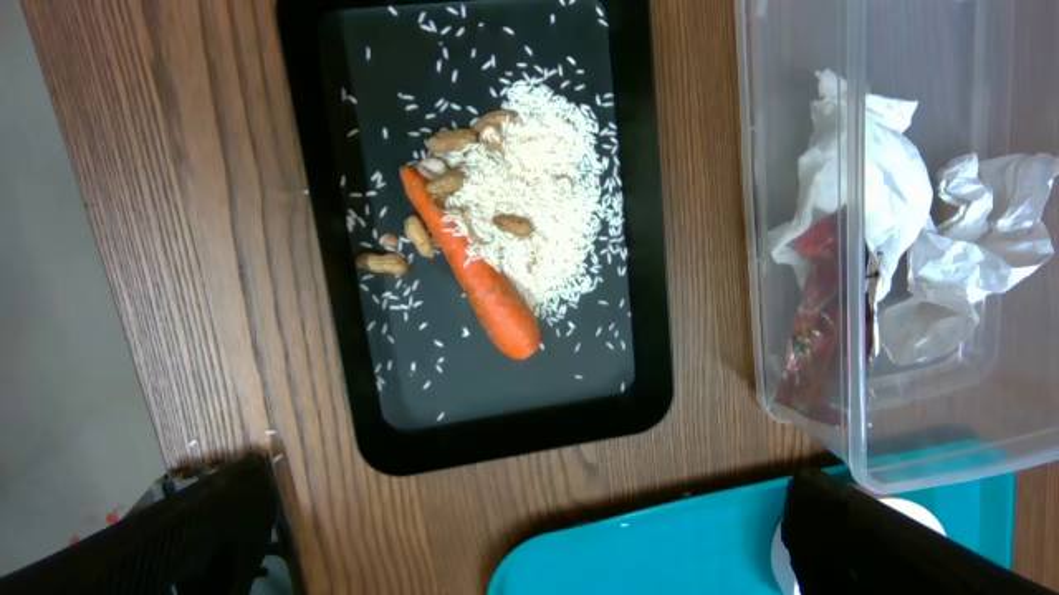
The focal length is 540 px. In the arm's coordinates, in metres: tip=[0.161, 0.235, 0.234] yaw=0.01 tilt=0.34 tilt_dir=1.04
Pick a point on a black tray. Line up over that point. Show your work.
Black tray: pixel (502, 407)
Going straight down, the gripper lands at: (459, 291)
Error right in the picture ≈ 0.027 m
Error up in the picture ≈ -0.076 m
Picture right, in the arm's axes = (cos(yaw), sin(yaw)) = (cos(0.01), sin(0.01)) = (1.000, 0.010)
Picture up, in the arm's axes = (-sin(yaw), cos(yaw)) = (-0.010, 1.000)
Move = error right × picture right + error up × picture up = 0.027 × (1.000, 0.010) + (-0.076) × (-0.010, 1.000) = (0.028, -0.076) m
Target = tip + move = (0.161, 0.235) + (0.028, -0.076) = (0.189, 0.159) m
Distance to move = √(0.028² + (-0.076)²) = 0.081 m
Lined up before moving (within 0.02 m)? 0.081 ≥ 0.02, so no
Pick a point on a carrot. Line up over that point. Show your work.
Carrot: pixel (505, 316)
Going straight down, the gripper lands at: (459, 291)
Error right in the picture ≈ 0.026 m
Error up in the picture ≈ -0.012 m
Picture right, in the arm's axes = (cos(yaw), sin(yaw)) = (cos(0.01), sin(0.01)) = (1.000, 0.010)
Picture up, in the arm's axes = (-sin(yaw), cos(yaw)) = (-0.010, 1.000)
Move = error right × picture right + error up × picture up = 0.026 × (1.000, 0.010) + (-0.012) × (-0.010, 1.000) = (0.026, -0.012) m
Target = tip + move = (0.161, 0.235) + (0.026, -0.012) = (0.187, 0.223) m
Distance to move = √(0.026² + (-0.012)²) = 0.029 m
Lined up before moving (within 0.02 m)? 0.029 ≥ 0.02, so no
